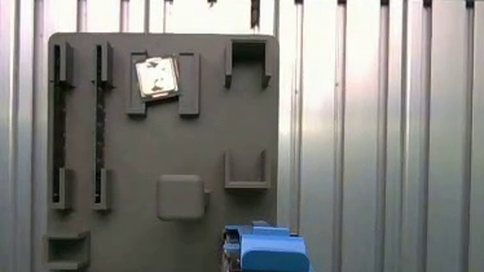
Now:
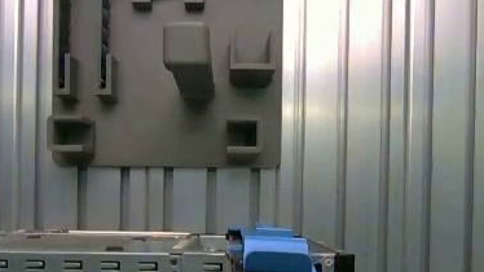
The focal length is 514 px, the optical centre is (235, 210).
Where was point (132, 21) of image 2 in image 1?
[127, 129]
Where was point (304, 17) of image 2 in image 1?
[300, 122]
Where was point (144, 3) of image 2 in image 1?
[138, 113]
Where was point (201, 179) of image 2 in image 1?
out of view
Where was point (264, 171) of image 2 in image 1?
out of view
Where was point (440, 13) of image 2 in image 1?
[436, 117]
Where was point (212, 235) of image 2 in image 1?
out of view
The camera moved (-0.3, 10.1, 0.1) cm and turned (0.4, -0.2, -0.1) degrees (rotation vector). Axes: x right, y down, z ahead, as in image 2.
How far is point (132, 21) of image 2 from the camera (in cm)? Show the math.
Match in image 1: (127, 129)
Lens distortion: small
Without the rotation = (127, 129) rotated by (-0.4, 0.2, 0.1) degrees = (129, 133)
Shift in y = 133 − 21 = 112 px
Pixels from centre = 133 − 210 = -77 px
Depth = (focal length × move down − pixels from centre × move ahead) / shift = (514 × 10.1 − (-77) × 0.1) / 112 = (5191.4 − (-7.7)) / 112 = 5199.1 / 112 = 46.4 cm
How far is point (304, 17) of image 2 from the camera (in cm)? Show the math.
Match in image 1: (300, 122)
Lens distortion: small
Without the rotation = (300, 122) rotated by (-0.4, 0.2, 0.1) degrees = (302, 126)
Shift in y = 126 − 17 = 109 px
Pixels from centre = 126 − 210 = -84 px
Depth = (focal length × move down − pixels from centre × move ahead) / shift = (514 × 10.1 − (-84) × 0.1) / 109 = (5191.4 − (-8.4)) / 109 = 5199.8 / 109 = 47.7 cm
